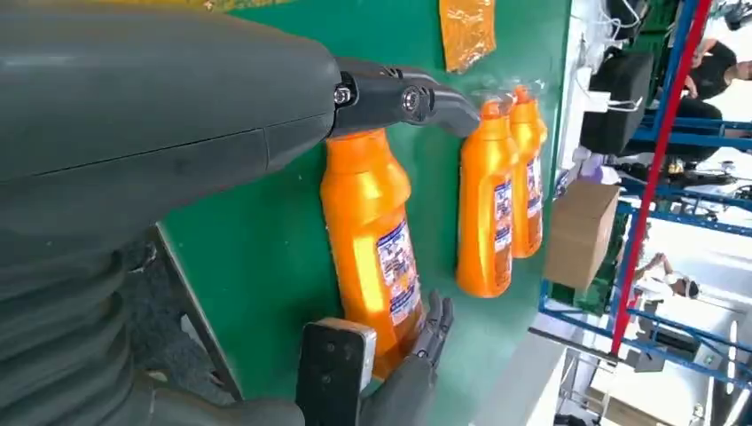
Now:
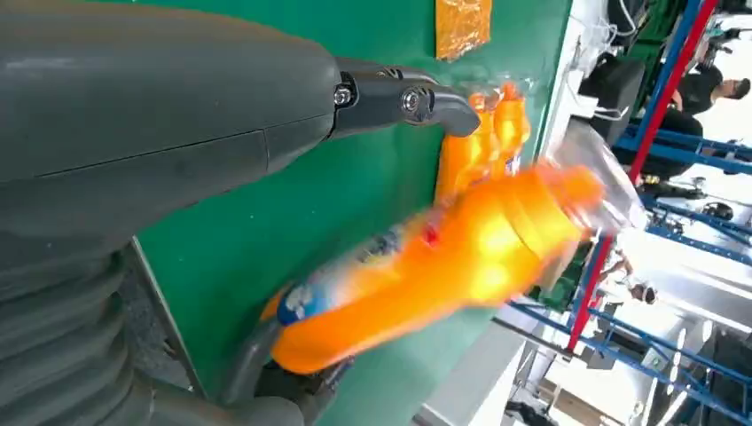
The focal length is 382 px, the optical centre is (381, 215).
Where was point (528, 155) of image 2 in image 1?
[547, 156]
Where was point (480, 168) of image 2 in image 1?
[501, 173]
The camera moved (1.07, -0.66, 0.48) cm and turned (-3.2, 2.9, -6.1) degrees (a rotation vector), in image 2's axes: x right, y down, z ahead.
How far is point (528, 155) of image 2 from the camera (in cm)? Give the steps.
Same point in image 1: (547, 156)
Lens distortion: small
With the camera's turn undone = (547, 156) rotated by (3.2, -2.9, 6.1) degrees = (532, 152)
Disparity in x = 532 - 528 = 4 px, too small to triangulate
Depth ≈ 81.7 cm
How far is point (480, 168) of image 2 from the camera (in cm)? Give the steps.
Same point in image 1: (501, 173)
Lens distortion: small
With the camera's turn undone = (501, 173) rotated by (3.2, -2.9, 6.1) degrees = (486, 164)
Disparity in x = 486 - 480 = 6 px, too small to triangulate
Depth ≈ 50.2 cm
